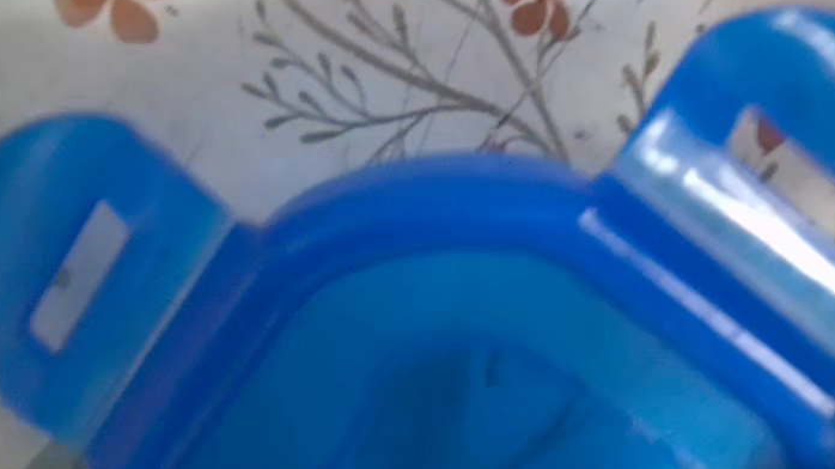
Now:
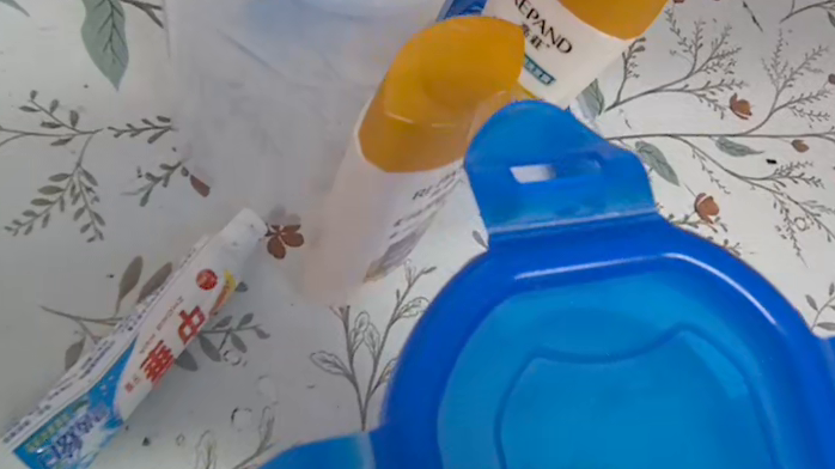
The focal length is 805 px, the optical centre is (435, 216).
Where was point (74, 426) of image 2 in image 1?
out of view
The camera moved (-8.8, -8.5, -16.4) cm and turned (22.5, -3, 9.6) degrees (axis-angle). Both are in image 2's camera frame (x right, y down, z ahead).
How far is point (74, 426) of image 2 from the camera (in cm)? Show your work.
In image 1: out of view, so can't triangulate
Estimated depth ≈ 22.5 cm
